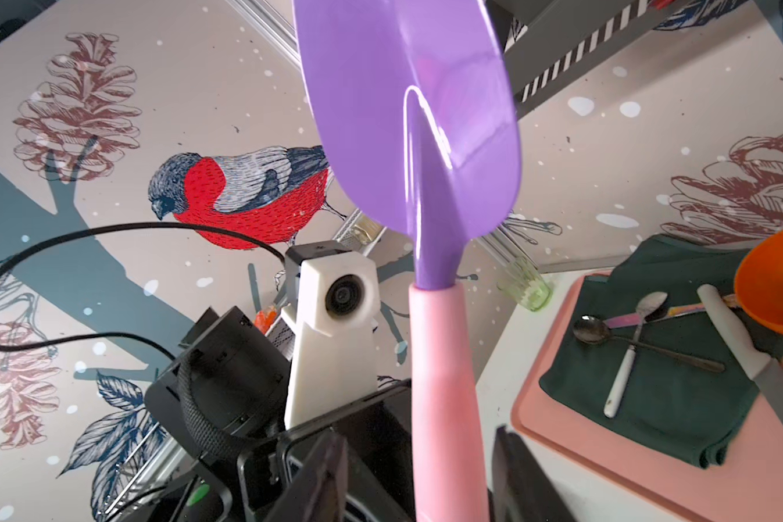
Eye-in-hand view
Q1. Please say distance from gripper finger tip until the knife @ <759, 364>. (Unit: centimetres)
A1. 42.9

